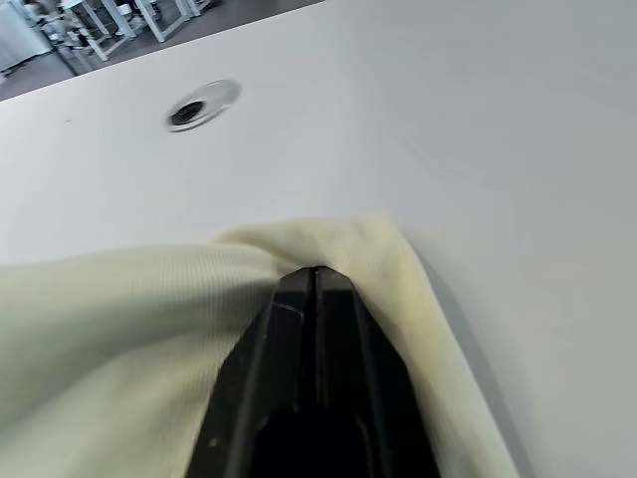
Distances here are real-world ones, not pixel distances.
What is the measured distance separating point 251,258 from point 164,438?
50mm

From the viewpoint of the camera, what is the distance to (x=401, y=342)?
77 millimetres

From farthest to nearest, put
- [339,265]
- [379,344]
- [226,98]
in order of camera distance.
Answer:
[226,98], [339,265], [379,344]

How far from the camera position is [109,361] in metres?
0.084

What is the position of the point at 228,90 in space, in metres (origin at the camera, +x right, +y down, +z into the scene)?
(-0.064, -0.119, 0.218)

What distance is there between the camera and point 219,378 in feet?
0.202

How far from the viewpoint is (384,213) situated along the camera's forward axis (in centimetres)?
9.9

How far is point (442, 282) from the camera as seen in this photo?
3.24 inches

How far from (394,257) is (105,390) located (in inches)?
3.44

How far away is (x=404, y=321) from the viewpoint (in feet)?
0.259

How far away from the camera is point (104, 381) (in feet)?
0.270

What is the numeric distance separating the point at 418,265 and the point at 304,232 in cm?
3.6

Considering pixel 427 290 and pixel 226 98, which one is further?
pixel 226 98

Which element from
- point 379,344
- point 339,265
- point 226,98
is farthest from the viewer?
point 226,98

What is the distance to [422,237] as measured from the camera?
9.1 cm

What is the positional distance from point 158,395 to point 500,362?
84 millimetres

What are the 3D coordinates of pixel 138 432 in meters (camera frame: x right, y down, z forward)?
(-0.044, 0.044, 0.075)

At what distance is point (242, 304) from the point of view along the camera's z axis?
84mm

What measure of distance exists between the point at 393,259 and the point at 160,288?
2.57 inches

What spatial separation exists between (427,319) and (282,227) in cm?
5.1

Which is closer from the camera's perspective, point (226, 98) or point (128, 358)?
point (128, 358)

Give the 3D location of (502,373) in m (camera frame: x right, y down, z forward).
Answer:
(0.043, 0.027, 0.070)
